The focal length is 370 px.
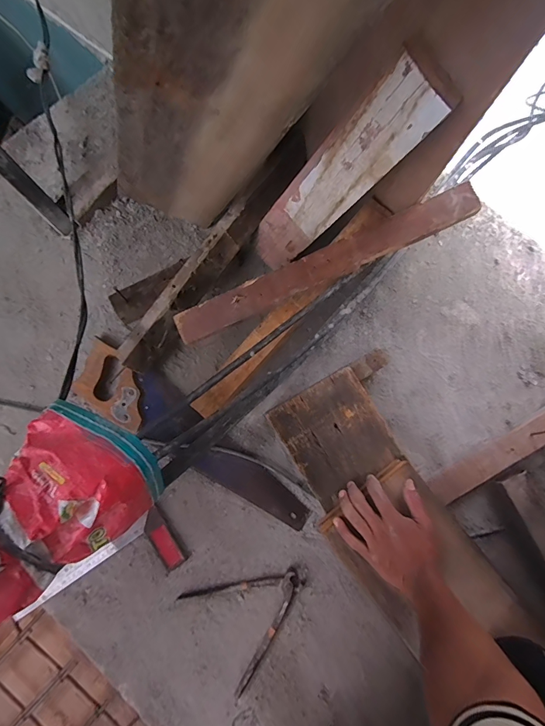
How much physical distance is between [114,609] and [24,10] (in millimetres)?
1876

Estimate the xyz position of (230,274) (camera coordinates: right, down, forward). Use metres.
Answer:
(-0.090, -0.188, 0.792)

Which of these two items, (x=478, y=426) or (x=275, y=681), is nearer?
(x=275, y=681)

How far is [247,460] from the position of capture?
2.360ft

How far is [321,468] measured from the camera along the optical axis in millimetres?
661

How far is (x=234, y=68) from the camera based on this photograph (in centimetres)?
35.0

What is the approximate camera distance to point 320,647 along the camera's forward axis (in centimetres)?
67.2

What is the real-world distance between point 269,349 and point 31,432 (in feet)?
1.273

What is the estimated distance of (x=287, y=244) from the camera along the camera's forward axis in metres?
0.705

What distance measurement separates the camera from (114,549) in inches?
27.17

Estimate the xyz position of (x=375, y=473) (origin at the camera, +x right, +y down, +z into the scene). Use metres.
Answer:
(0.181, 0.195, 0.657)

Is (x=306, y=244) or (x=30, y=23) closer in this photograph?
(x=306, y=244)

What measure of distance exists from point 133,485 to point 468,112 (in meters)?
0.638

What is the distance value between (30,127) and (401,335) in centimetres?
94.0

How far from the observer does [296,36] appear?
0.967 ft

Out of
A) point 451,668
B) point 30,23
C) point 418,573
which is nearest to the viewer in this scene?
point 451,668

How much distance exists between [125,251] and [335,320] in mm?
475

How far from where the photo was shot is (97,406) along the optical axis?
715 mm

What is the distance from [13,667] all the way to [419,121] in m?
1.551

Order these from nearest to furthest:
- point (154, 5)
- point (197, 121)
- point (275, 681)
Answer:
point (154, 5) → point (197, 121) → point (275, 681)

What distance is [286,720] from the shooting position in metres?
0.649

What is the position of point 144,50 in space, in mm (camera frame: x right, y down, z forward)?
(-120, -293, 351)

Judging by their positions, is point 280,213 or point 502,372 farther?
point 502,372
